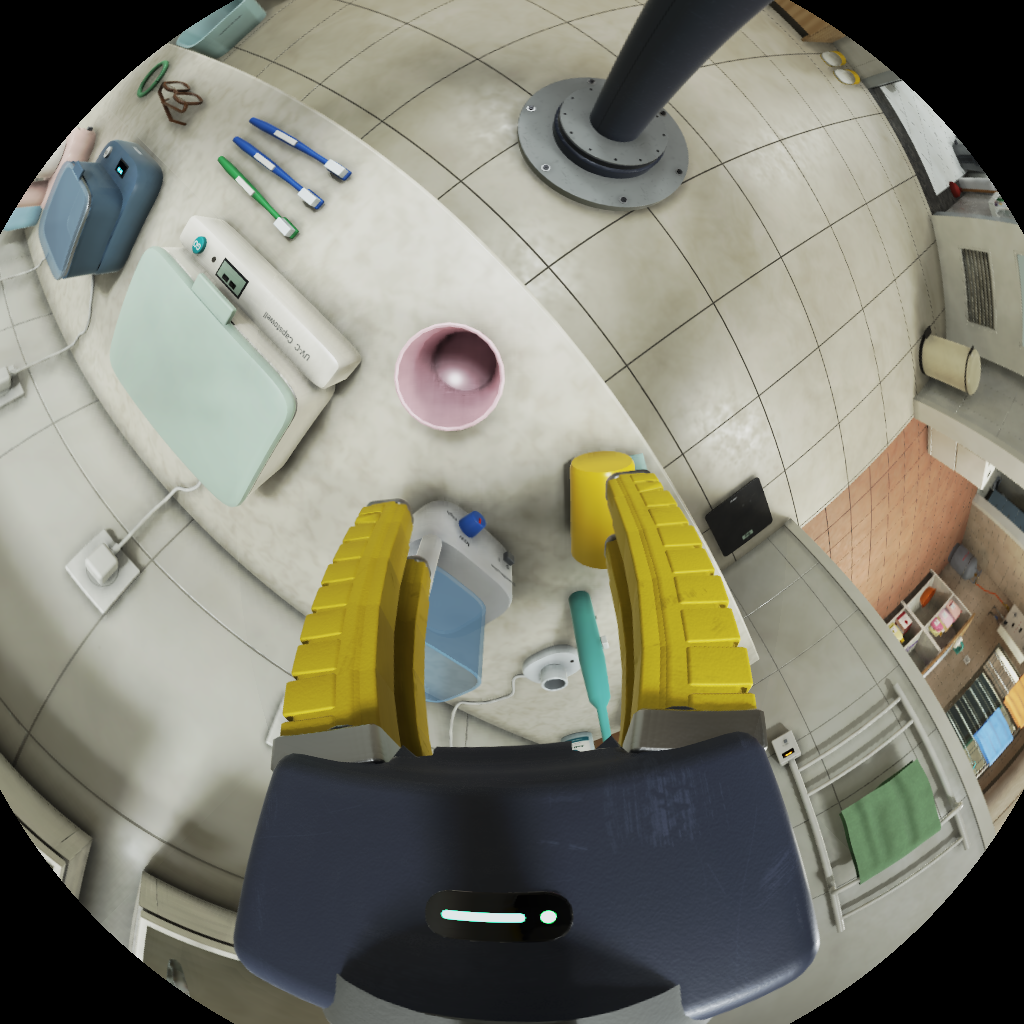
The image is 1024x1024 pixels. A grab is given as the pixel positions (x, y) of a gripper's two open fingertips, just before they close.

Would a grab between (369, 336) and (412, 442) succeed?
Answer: No

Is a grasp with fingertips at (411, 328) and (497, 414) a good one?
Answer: Yes

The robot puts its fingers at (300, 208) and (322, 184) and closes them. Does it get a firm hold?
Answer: Yes

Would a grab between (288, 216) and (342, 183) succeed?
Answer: No

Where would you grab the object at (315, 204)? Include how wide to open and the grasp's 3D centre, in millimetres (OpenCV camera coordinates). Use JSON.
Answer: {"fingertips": [[302, 211], [326, 186]], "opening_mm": 33, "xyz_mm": [-181, -287, 192]}

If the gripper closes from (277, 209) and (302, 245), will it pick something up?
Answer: Yes

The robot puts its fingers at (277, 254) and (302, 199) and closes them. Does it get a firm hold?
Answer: No

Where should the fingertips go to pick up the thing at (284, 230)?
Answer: [[278, 240], [300, 215]]

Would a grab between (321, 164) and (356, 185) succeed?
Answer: Yes

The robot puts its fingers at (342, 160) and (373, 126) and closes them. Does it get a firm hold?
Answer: No

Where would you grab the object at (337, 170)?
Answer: [[329, 186], [351, 159]]

